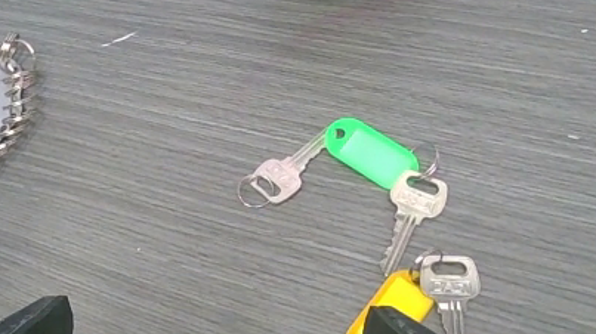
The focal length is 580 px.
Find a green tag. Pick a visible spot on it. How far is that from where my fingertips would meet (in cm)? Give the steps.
Where the fingertips would meet: at (213, 322), depth ~ 14.9 cm
Green tag: at (358, 145), depth ~ 27.9 cm
Ahead = object depth - fingertip depth = 27.9 - 14.9 = 13.0 cm
Right of the fingertips ~ 6.7 cm
Down from the fingertips ~ -6.9 cm
Distance = sqrt(ahead**2 + right**2 + down**2) = sqrt(13.0**2 + 6.7**2 + (-6.9)**2) = 16.2 cm
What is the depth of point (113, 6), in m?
0.369
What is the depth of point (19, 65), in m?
0.365
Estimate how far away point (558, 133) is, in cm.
26.5
